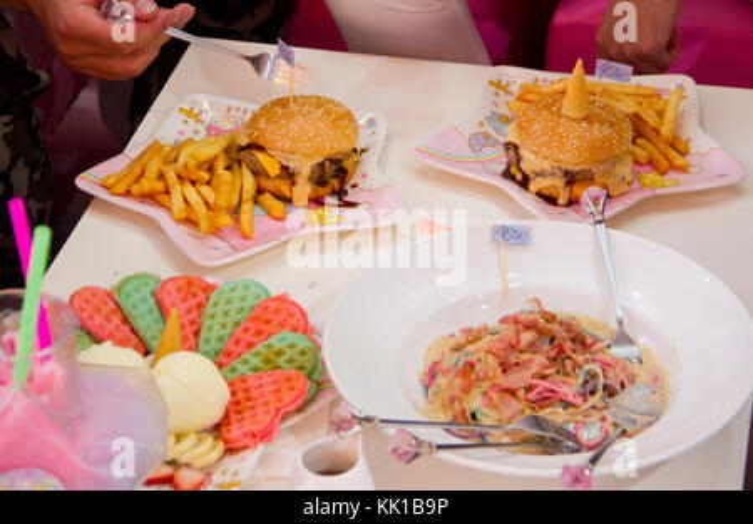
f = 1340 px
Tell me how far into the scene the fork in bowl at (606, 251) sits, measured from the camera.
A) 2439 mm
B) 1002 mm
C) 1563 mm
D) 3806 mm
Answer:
B)
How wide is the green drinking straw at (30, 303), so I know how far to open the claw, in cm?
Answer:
0.8 cm
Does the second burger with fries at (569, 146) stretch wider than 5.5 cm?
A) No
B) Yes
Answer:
B)
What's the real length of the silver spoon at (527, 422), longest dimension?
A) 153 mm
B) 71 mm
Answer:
A)
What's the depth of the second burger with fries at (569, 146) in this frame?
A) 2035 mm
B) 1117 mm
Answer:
B)
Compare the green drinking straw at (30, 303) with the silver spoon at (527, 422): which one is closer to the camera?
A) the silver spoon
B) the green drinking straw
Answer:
B)
